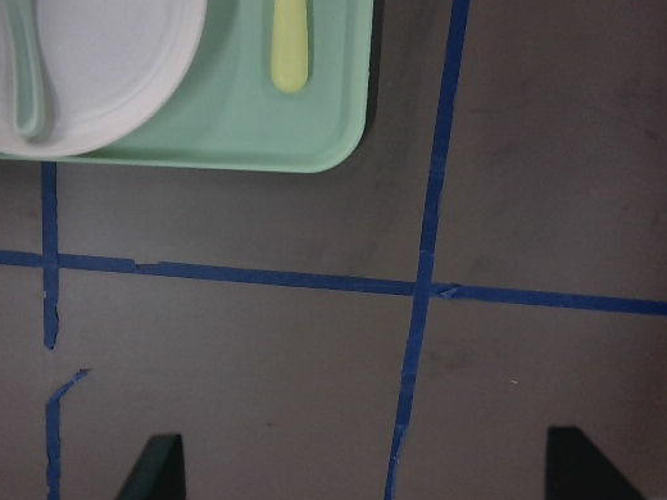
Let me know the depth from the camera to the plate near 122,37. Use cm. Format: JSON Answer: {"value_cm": 34.6}
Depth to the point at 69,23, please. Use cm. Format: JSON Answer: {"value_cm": 34.3}
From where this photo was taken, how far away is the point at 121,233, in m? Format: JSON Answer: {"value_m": 0.381}
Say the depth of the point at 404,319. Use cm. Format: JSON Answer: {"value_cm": 40.4}
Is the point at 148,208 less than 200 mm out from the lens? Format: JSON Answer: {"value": false}
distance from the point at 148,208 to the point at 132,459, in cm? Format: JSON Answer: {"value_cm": 18.6}
